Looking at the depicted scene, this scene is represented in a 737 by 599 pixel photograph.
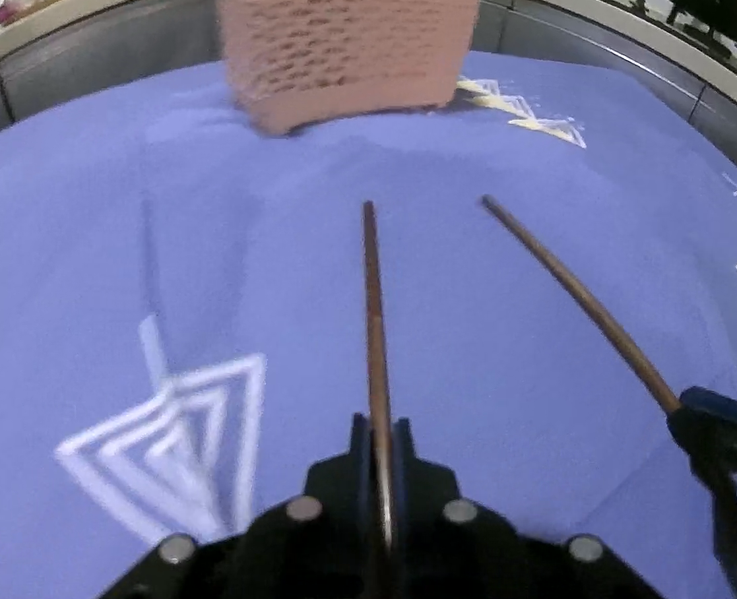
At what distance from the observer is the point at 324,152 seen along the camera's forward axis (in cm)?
22.0

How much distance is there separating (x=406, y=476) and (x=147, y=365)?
0.099 meters

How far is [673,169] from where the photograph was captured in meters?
0.301

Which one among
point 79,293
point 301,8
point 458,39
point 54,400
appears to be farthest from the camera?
point 458,39

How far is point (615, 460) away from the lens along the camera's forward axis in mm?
125

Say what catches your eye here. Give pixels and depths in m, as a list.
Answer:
- brown chopstick (373, 310): 0.151 m
- pink utensil basket (351, 33): 0.199 m
- blue cloth (41, 237): 0.163 m

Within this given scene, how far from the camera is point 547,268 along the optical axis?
0.181m

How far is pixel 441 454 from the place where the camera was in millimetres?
124

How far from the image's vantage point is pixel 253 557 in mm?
61

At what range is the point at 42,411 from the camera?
4.38 inches

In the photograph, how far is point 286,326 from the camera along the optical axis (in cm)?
14.6

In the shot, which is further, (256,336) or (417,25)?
(417,25)

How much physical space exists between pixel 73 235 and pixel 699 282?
36.2 cm

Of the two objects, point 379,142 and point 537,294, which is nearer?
point 537,294

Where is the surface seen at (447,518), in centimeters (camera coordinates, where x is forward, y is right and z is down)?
(7.2, 1.6, 4.4)

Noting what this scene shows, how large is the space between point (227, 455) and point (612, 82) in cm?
64.2

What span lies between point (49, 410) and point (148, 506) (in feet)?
0.186

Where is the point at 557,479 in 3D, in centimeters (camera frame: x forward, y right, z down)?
(12.0, 6.6, 6.1)
